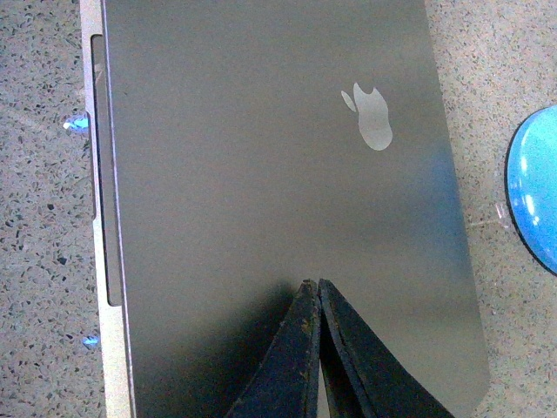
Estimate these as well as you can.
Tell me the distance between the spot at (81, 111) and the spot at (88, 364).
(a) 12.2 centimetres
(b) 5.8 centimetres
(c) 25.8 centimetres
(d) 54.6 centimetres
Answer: a
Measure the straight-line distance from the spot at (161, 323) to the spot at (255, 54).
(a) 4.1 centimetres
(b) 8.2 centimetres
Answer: b
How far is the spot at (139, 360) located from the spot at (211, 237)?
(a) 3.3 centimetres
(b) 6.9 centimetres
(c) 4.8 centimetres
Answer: a
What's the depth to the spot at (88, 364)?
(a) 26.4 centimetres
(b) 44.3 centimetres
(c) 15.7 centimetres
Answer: c
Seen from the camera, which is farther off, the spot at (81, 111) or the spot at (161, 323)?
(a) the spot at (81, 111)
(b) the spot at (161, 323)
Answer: a
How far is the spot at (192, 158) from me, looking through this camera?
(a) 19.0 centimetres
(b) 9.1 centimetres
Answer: b
